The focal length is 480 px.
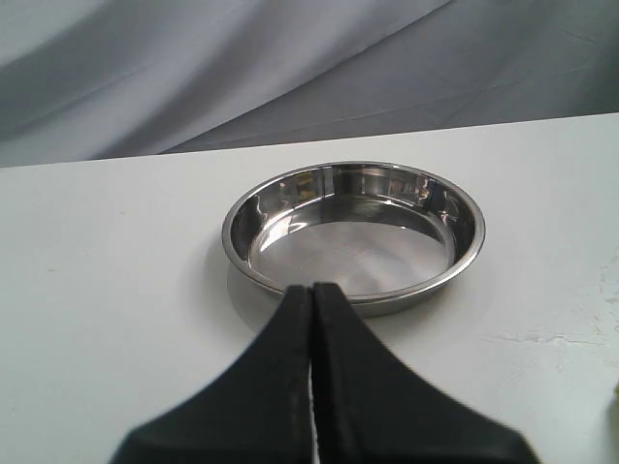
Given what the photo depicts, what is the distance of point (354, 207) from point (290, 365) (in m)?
0.414

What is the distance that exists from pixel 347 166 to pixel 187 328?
0.741ft

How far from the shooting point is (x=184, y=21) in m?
0.887

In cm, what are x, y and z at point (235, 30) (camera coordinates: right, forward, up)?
(-14.2, 90.3, 38.7)

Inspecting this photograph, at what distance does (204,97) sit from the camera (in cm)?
99.3

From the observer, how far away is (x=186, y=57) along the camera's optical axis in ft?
3.059

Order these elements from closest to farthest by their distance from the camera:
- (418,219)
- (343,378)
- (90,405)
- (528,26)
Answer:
(343,378) < (90,405) < (418,219) < (528,26)

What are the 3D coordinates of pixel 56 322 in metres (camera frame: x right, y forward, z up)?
(-0.206, 0.396, -0.073)

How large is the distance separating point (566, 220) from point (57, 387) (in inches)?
17.48

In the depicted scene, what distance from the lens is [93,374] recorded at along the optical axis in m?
0.349

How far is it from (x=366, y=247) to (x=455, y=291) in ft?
0.292

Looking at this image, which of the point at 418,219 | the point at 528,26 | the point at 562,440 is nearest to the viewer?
the point at 562,440

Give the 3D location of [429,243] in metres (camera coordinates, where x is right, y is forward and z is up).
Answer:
(0.108, 0.431, -0.010)

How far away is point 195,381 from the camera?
335 millimetres

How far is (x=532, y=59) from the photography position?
95.7 centimetres

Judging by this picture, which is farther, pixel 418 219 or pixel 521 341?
pixel 418 219

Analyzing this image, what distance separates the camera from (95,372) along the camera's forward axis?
1.148ft

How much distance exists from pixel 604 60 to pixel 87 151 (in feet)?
3.554

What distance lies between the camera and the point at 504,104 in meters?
1.020

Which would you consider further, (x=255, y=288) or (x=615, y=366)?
(x=255, y=288)

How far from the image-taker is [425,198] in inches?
18.08

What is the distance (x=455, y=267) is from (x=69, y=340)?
0.298 m

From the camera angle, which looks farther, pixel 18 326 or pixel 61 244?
pixel 61 244
